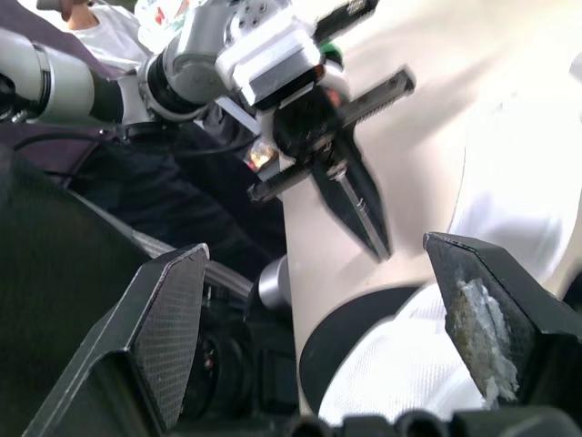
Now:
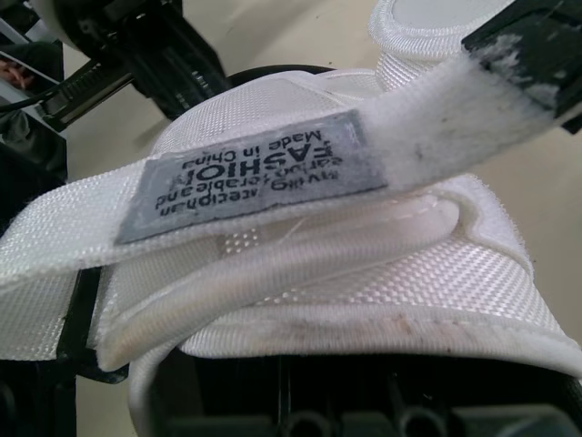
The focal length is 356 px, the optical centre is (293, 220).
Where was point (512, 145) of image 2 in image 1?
out of view
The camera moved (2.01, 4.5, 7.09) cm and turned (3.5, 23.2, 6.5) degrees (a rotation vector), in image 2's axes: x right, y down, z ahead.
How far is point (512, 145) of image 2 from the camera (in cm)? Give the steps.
Match in image 1: out of view, so can't triangulate
Depth by eye ≈ 5.4 cm
